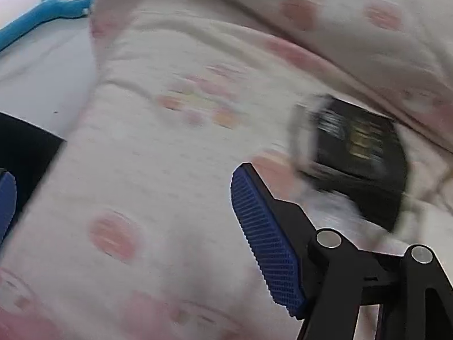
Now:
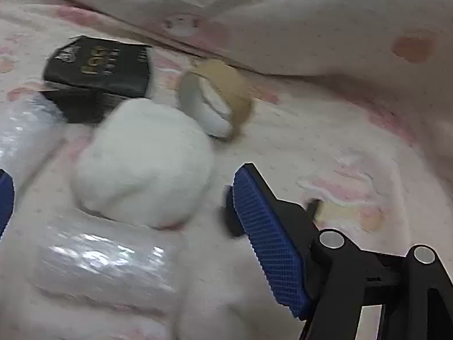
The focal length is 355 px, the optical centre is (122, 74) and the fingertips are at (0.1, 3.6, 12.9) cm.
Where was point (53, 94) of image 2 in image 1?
[324, 182]
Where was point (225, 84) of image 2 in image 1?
out of view
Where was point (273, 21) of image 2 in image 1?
out of view
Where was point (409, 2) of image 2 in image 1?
out of view
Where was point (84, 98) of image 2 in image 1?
[360, 191]
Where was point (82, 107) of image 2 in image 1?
[364, 205]
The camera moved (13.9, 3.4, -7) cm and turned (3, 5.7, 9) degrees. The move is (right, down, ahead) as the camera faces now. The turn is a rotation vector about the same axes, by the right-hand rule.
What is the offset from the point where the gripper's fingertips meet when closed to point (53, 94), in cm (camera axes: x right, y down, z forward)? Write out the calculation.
Same point in image 1: (324, 182)
Lens distortion: too large to triangulate
Estimated depth ~ 22.3 cm
Right of the camera = (x - centre x) * depth / focal length = (53 - 122) * 22.3 / 355 = -4.3 cm
Down from the camera = (y - centre y) * depth / focal length = (94 - 74) * 22.3 / 355 = 1.3 cm
From the fingertips = (right, down, depth) - fingertips = (-4.3, 1.3, 22.3) - (0.1, 3.6, 12.9) = (-4.4, -2.3, 9.4) cm
Between the fingers? no
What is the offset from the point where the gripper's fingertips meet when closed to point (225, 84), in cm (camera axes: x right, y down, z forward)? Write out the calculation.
Same point in image 1: out of view, so can't triangulate
Estimated depth ~ 18.2 cm
Right of the camera = (x - centre x) * depth / focal length = (225 - 122) * 18.2 / 355 = 5.3 cm
Down from the camera = (y - centre y) * depth / focal length = (84 - 74) * 18.2 / 355 = 0.5 cm
From the fingertips = (right, down, depth) - fingertips = (5.3, 0.5, 18.2) - (0.1, 3.6, 12.9) = (5.2, -3.1, 5.3) cm
Between the fingers? no
